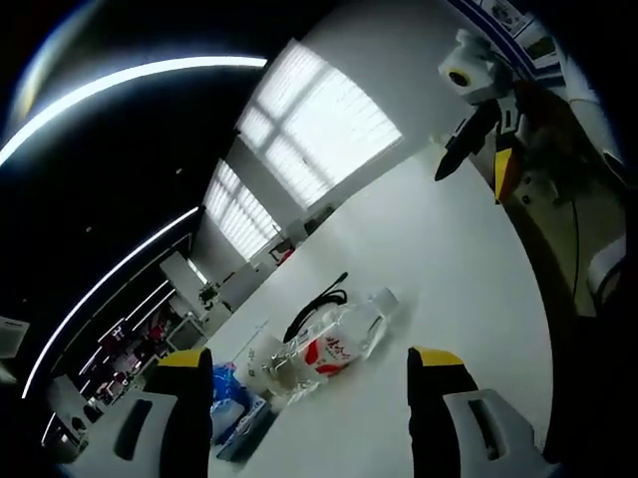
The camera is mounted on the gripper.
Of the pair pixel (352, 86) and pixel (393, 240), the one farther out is pixel (352, 86).
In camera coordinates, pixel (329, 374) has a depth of 20.5 cm.
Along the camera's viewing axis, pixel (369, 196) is 114.9 cm out.
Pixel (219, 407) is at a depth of 19.3 cm.
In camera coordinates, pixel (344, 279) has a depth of 43.3 cm.
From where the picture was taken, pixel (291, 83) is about 192.1 cm away.
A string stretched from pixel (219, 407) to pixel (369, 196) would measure 116.8 cm.
